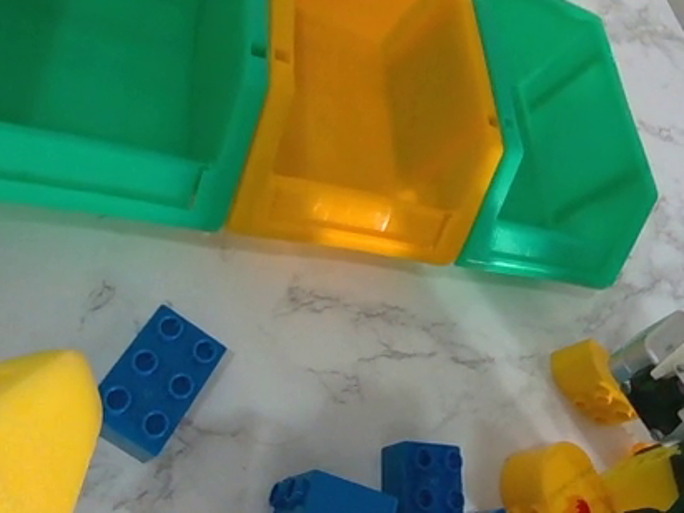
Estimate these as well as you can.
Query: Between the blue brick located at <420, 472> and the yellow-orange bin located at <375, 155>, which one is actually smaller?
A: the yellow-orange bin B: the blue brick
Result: B
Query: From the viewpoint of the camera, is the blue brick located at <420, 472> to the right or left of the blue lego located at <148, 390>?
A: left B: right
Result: B
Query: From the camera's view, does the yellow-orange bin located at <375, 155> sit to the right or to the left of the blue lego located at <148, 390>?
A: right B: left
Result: A
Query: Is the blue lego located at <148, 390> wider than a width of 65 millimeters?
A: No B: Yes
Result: A
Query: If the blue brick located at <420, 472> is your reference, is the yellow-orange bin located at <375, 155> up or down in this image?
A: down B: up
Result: B
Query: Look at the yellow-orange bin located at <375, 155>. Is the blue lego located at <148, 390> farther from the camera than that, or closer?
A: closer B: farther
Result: A
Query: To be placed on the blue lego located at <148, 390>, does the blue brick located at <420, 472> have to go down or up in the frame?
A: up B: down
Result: A
